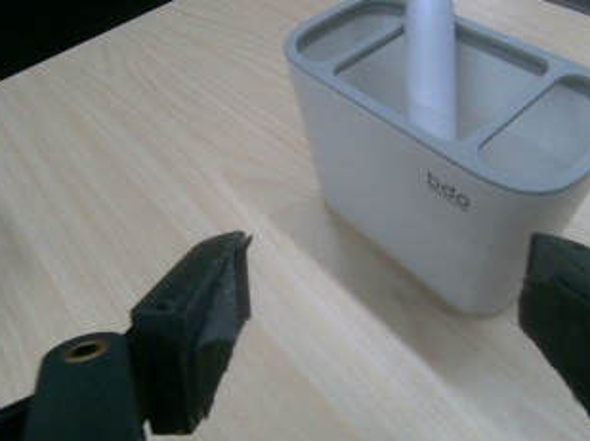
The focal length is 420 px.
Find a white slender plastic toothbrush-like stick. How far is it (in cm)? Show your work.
Location: (422, 21)
Edge pixels: (406, 70), (454, 68)
Size in pixels = √((454 − 406)² + (70 − 68)²) = 48 px
Physical size ≈ 2.3 cm
Depth = focal length × physical size / size in pixels = 420 × 2.3 / 48 = 20.1 cm
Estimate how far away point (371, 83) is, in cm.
20.8
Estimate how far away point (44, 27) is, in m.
0.506
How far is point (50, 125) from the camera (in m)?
0.359
